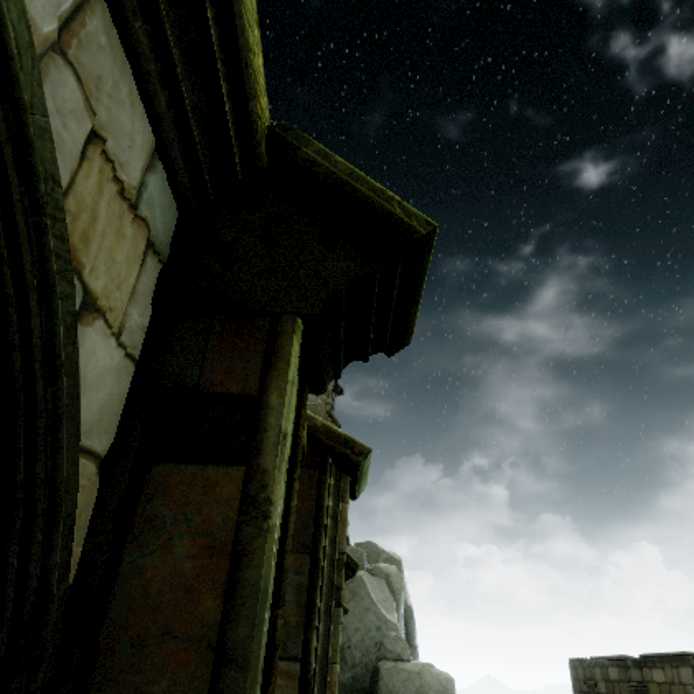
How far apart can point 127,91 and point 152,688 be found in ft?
4.45

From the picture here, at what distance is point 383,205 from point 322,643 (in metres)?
3.27

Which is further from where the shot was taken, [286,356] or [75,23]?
[286,356]

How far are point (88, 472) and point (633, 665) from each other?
69.3 feet

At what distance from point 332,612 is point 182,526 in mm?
2991

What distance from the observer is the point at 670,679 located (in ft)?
47.4

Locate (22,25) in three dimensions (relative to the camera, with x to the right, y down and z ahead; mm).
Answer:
(-517, -512, 872)

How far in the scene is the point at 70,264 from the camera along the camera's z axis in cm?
104

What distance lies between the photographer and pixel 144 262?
4.95 feet

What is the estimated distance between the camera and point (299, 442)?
1804 millimetres

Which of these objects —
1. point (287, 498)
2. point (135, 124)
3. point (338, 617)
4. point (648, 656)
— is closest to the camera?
point (135, 124)

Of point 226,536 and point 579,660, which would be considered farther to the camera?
point 579,660

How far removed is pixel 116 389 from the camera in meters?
1.35

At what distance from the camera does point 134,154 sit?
138cm

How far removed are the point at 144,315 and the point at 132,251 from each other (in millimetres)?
192

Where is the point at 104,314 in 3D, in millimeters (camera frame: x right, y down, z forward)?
(-572, -76, 1265)

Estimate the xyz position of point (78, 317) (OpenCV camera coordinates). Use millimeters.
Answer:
(-588, -63, 1175)

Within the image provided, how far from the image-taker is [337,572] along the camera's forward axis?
13.0 ft

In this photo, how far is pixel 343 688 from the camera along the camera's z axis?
82.7ft

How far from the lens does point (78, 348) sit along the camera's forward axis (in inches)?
42.9

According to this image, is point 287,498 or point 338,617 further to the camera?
point 338,617

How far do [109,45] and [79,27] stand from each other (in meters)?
0.13

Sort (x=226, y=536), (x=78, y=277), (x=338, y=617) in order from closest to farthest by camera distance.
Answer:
(x=78, y=277) → (x=226, y=536) → (x=338, y=617)
